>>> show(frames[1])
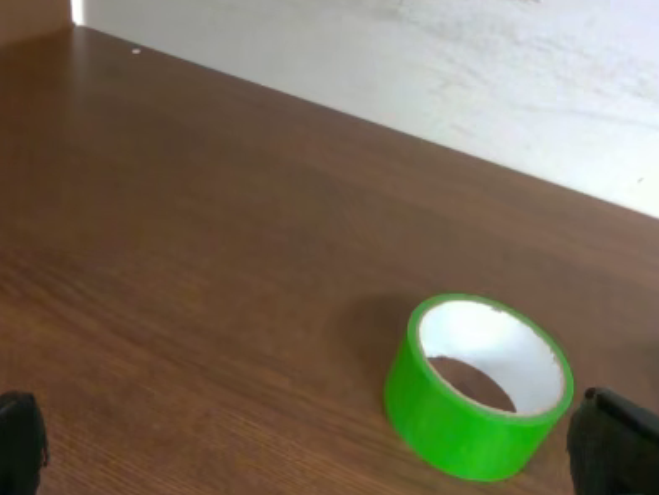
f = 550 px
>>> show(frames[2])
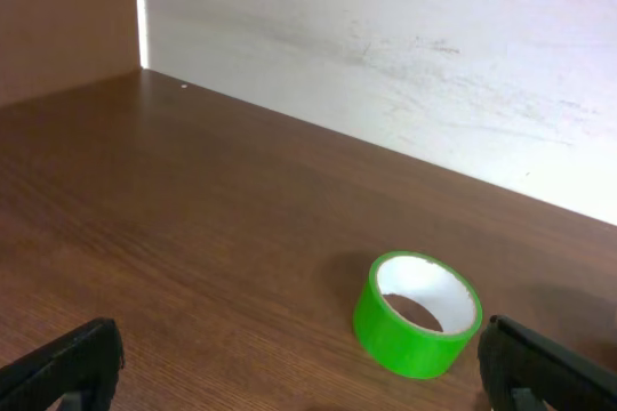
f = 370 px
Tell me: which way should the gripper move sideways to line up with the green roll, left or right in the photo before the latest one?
Right.
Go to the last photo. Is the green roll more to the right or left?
Right.
